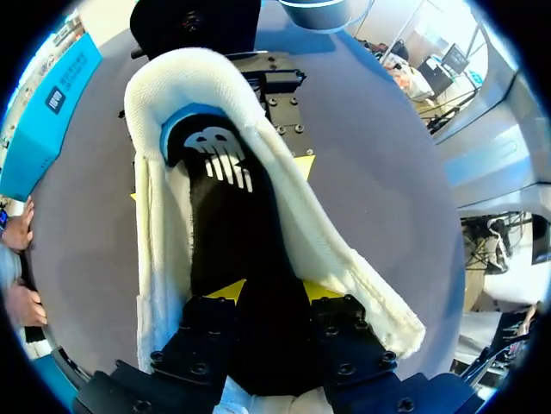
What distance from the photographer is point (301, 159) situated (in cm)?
10.0

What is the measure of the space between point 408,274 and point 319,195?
138 mm

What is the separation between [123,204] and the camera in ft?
0.456

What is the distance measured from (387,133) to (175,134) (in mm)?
230

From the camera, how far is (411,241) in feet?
0.526

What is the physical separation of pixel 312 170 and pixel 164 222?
13.2cm

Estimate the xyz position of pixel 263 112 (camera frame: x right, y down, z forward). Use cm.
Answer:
(-0.4, -3.7, 6.1)

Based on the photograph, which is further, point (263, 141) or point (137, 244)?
point (137, 244)

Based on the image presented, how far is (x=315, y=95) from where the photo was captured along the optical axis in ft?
0.594

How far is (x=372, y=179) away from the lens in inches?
6.59

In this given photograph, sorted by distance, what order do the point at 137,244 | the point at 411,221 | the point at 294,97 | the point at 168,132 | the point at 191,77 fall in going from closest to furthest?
the point at 191,77 < the point at 168,132 < the point at 294,97 < the point at 137,244 < the point at 411,221

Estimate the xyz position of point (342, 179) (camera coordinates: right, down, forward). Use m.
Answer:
(0.065, -0.030, 0.163)

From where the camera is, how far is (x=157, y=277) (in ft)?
0.208

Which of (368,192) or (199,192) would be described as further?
(368,192)

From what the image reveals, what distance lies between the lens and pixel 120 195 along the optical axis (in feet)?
0.460

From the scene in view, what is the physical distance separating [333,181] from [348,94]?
13.4 cm

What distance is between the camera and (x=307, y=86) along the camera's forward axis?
18.3 centimetres
